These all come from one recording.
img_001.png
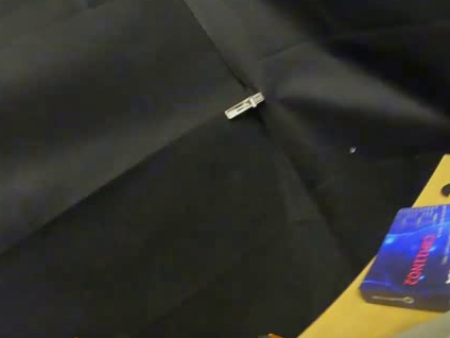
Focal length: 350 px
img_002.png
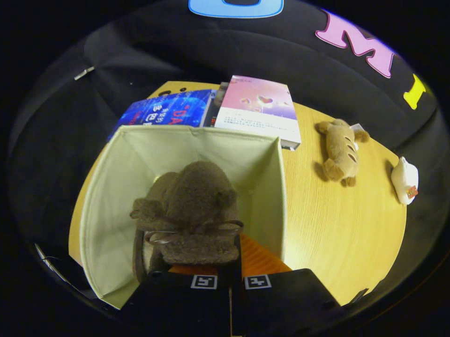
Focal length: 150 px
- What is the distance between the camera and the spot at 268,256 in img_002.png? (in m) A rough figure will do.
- 0.09 m
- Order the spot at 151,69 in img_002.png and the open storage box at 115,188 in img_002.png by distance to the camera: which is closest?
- the open storage box at 115,188 in img_002.png
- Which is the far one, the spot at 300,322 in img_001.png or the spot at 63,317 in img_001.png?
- the spot at 300,322 in img_001.png
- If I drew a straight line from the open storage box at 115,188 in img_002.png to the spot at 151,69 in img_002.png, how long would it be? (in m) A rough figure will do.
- 0.66 m
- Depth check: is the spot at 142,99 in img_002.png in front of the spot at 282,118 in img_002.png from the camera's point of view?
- no
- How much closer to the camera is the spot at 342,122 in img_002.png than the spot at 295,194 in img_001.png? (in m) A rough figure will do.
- 0.52 m
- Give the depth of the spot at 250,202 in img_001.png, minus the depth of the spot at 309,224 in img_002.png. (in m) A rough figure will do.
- 0.56 m
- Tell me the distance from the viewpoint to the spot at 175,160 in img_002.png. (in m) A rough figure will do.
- 0.22 m
